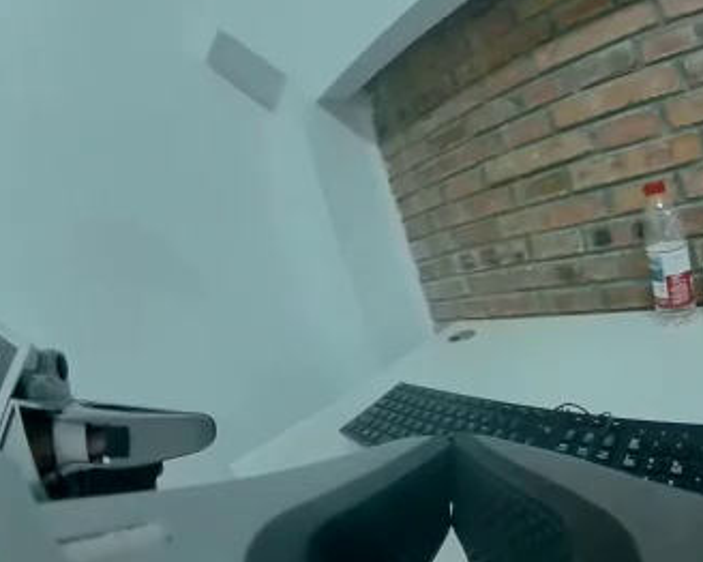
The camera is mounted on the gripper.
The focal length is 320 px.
Where in the image can you see the keyboard? <541, 436>
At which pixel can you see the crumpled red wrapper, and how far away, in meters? I can't answer that: there isn't a crumpled red wrapper in the photo.
